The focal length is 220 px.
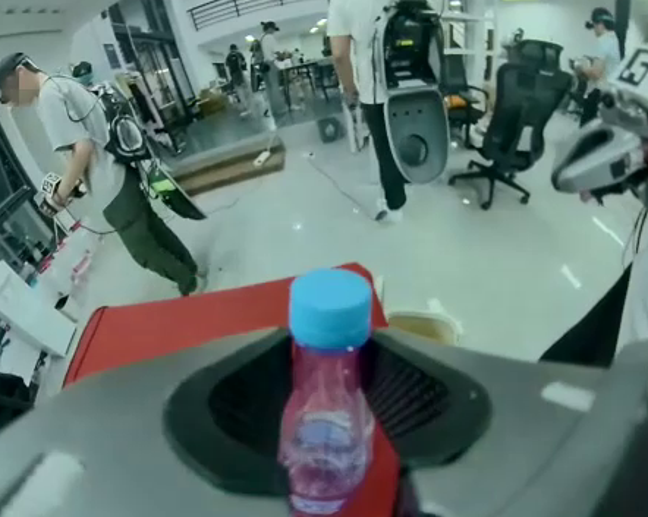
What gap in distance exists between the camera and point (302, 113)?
2.864 meters

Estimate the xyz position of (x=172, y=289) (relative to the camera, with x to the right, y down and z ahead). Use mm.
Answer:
(-1079, 253, 1416)

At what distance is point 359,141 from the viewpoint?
228.5 cm

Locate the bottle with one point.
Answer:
[326,404]

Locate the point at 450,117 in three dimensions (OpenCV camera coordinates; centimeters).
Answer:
(122.0, -128.5, 164.9)

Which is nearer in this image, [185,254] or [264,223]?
[185,254]

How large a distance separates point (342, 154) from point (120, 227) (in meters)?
2.162

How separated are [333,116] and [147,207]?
2460 millimetres

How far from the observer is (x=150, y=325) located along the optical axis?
1.081 feet

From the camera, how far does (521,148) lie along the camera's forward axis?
1.000 m

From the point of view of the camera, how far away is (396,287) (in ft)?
3.871

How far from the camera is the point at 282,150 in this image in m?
2.529

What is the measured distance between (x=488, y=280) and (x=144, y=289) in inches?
91.15

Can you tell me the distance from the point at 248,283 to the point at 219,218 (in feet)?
2.837

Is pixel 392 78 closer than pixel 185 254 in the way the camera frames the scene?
Yes

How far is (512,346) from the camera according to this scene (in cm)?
85.0

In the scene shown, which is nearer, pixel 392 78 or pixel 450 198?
pixel 392 78

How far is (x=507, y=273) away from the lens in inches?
42.30
